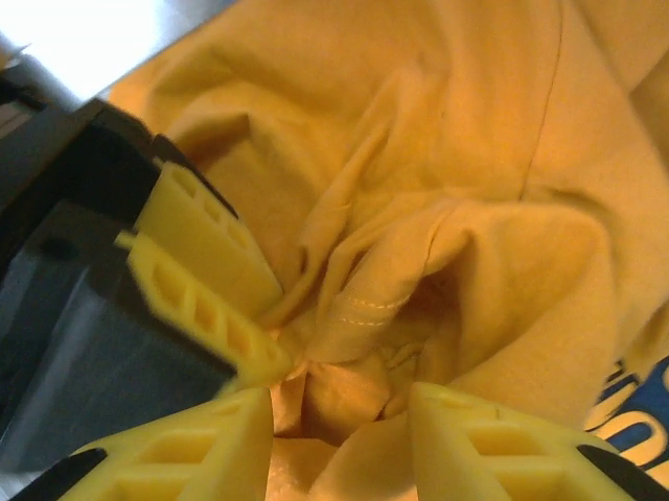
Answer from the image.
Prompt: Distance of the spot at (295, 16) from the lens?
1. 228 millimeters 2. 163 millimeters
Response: 2.

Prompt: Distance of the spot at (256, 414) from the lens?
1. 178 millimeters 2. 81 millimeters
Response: 2.

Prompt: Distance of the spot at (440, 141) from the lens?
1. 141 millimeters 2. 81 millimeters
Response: 1.

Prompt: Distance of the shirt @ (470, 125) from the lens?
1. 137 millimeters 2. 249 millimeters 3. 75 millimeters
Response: 1.

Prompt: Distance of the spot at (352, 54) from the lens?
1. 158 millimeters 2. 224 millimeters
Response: 1.

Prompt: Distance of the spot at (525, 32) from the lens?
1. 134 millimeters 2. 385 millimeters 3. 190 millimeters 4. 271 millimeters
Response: 1.

